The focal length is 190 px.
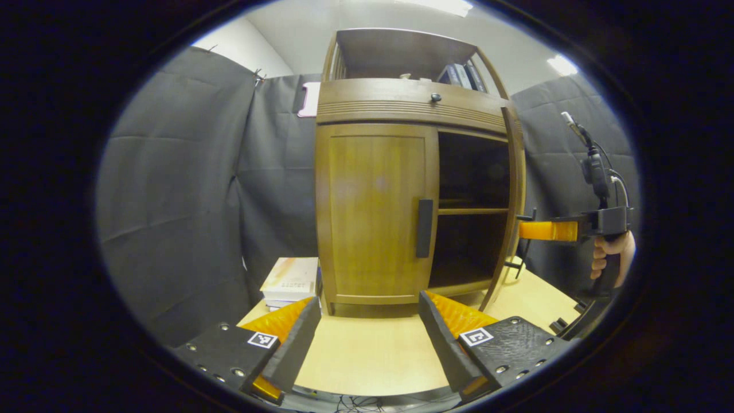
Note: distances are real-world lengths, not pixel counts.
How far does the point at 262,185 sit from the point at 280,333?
0.977 meters

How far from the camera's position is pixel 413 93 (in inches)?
10.35

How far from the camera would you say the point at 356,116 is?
27.8 cm

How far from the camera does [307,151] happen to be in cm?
85.1

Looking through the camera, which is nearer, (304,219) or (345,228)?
(345,228)

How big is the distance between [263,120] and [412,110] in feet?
3.092

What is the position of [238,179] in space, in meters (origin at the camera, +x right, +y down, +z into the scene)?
(-0.735, -0.194, 0.862)

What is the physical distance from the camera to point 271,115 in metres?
0.814

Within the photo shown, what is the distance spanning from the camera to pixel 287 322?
0.088m

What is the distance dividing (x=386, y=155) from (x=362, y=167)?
1.86 inches

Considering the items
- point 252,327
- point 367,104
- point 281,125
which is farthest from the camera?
point 281,125

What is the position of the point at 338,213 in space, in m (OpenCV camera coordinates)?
(-0.049, 0.008, 0.317)

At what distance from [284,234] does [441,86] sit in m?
0.983

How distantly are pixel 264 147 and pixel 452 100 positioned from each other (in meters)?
0.936

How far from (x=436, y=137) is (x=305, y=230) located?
32.08 inches

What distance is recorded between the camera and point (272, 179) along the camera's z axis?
34.27 inches

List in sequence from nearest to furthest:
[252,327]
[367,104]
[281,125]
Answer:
[252,327] < [367,104] < [281,125]

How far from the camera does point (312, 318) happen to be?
0.112 m

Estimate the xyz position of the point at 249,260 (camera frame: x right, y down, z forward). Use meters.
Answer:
(-0.733, 0.368, 0.939)

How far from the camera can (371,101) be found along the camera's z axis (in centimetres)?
26.9

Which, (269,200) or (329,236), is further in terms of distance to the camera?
(269,200)

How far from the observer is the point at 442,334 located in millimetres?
71

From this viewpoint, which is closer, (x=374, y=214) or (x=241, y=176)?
(x=374, y=214)
